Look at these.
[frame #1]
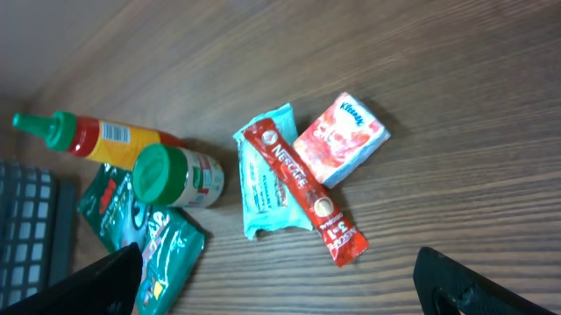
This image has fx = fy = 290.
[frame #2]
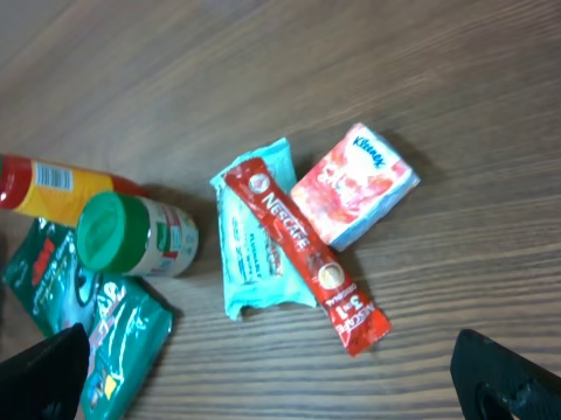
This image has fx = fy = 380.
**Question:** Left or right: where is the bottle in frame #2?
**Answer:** left

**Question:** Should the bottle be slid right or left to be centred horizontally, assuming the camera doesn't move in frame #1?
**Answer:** right

